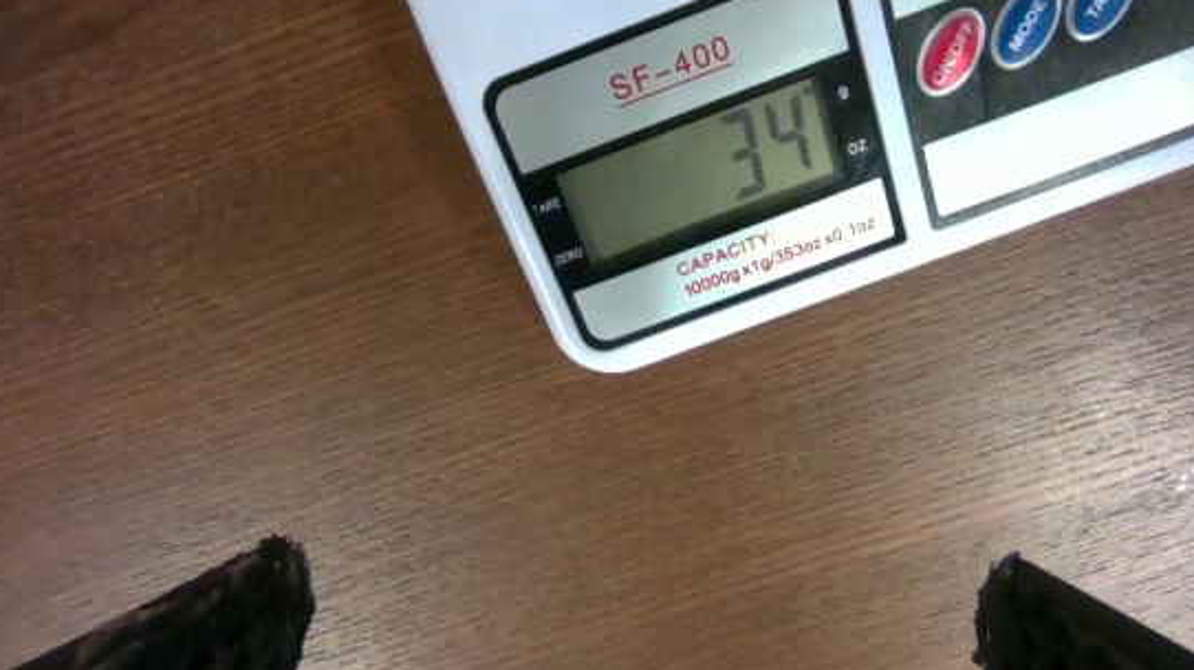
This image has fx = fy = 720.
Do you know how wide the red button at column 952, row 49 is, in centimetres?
about 1.1 centimetres
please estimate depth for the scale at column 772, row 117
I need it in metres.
about 0.136 metres
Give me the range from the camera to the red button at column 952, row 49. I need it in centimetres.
about 13.4 centimetres
